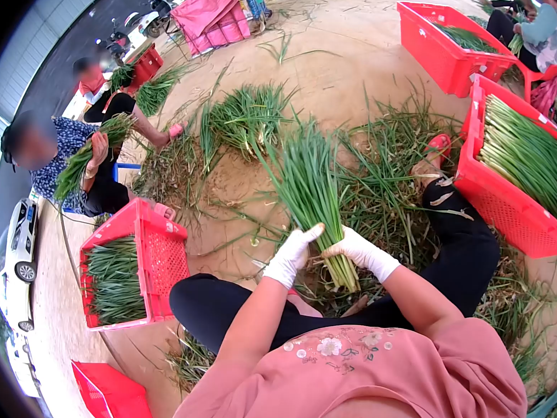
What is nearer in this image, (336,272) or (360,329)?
(360,329)

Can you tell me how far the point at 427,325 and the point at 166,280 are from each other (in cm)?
78.1

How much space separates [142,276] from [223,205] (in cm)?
45.4

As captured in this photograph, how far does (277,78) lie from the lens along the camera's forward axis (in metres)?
1.055

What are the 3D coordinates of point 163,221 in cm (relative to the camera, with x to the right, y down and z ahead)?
(-44.3, 4.8, 76.3)

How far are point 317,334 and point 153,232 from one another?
2.292ft

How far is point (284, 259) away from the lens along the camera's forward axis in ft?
1.422

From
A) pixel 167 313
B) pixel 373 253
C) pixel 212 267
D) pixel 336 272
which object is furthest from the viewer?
pixel 212 267

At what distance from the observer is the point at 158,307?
54.6cm

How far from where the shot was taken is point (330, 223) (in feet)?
1.531

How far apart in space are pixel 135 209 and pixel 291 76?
98.7 centimetres

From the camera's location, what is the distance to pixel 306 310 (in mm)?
596

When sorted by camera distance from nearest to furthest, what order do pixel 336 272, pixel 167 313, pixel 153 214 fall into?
pixel 336 272 < pixel 167 313 < pixel 153 214

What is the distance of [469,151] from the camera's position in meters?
0.358

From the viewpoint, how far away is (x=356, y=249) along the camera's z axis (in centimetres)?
42.0

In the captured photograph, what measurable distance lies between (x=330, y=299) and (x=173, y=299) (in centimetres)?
44.1

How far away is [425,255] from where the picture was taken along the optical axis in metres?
0.560

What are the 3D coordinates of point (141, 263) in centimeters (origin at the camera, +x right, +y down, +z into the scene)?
(-41.7, 16.3, 55.3)

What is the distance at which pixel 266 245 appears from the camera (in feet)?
2.546

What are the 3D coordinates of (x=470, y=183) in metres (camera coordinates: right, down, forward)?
(0.541, -0.073, 0.443)

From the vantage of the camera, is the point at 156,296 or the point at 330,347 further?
the point at 156,296

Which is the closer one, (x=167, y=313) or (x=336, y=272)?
(x=336, y=272)

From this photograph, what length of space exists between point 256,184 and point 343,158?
35.6 cm
